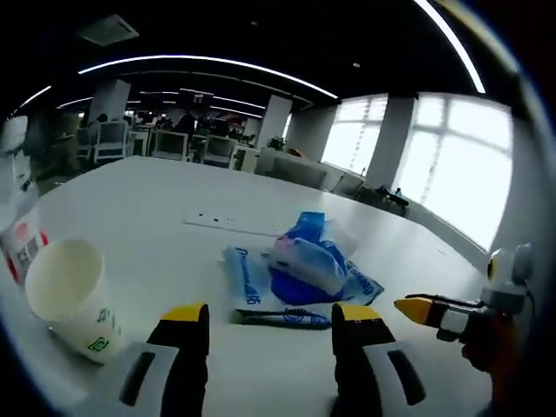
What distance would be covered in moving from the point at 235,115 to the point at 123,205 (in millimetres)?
5454

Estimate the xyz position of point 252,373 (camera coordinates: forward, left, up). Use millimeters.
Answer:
(117, 21, -134)

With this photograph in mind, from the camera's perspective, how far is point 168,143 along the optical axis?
1.884m

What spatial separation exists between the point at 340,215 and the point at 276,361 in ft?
2.017

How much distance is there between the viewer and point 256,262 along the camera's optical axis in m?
0.250

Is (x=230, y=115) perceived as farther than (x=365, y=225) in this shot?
Yes

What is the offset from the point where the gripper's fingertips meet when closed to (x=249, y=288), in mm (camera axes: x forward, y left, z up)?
(75, 29, -30)

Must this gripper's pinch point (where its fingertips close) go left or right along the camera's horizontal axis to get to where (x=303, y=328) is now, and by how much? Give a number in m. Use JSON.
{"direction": "right", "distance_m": 0.033}

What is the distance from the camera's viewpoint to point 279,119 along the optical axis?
4.712 metres

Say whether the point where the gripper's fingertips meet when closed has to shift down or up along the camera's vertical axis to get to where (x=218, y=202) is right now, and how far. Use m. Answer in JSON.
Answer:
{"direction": "up", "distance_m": 0.092}

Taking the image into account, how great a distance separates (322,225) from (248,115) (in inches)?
217.13

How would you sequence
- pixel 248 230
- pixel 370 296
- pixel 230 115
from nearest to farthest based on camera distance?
pixel 370 296
pixel 248 230
pixel 230 115

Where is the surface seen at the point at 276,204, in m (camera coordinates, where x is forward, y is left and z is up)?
(0.565, 0.000, 0.045)

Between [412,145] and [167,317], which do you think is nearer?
[167,317]

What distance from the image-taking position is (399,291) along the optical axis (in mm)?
286

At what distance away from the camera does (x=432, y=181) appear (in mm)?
1498

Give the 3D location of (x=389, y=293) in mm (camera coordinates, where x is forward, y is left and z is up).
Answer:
(275, -211, -138)

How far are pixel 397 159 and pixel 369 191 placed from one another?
2.105ft

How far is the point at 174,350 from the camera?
53 millimetres

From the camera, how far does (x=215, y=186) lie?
1.887 ft

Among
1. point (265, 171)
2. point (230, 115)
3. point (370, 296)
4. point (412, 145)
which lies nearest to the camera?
point (370, 296)

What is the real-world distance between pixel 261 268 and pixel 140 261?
0.168m

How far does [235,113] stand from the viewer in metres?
4.693

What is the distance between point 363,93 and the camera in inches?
105.47

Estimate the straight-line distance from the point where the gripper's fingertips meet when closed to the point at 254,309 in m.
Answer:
0.065

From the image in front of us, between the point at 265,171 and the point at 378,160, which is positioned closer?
the point at 265,171

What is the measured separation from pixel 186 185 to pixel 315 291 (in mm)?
475
